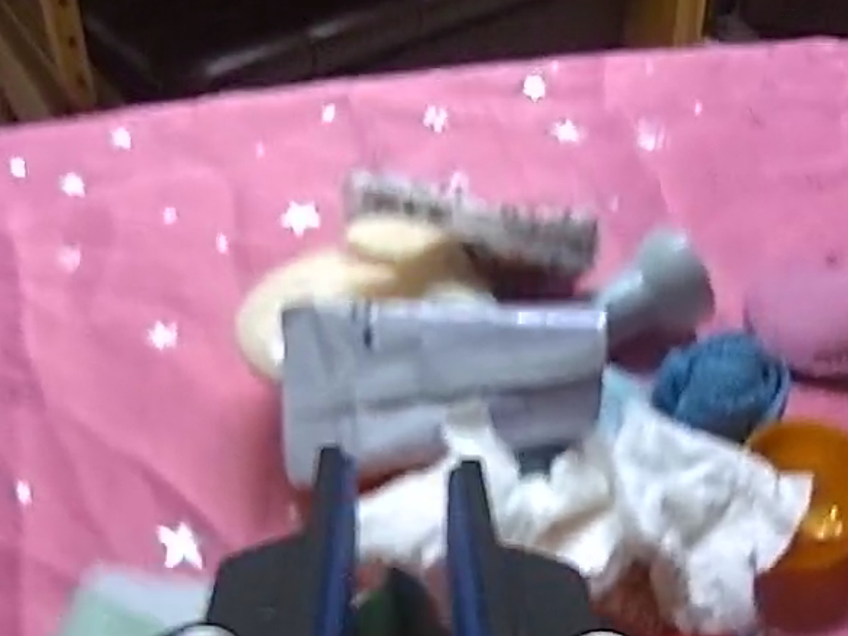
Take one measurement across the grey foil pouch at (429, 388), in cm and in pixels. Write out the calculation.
True size ≈ 7.6 cm
Opposite edges: (280, 396), (600, 379)
Apparent size = √((600 - 280)² + (396 - 379)²) = 320 px
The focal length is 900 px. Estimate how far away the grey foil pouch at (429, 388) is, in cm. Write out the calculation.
Distance = focal length × true size / apparent size = 900 × 7.6 / 320 = 21.4 cm
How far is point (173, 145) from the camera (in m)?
0.359
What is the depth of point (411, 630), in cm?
11.1
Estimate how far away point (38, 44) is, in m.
1.004
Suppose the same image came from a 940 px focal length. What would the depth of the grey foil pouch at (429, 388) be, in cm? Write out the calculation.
Distance = focal length × true size / apparent size = 940 × 7.6 / 320 = 22.3 cm
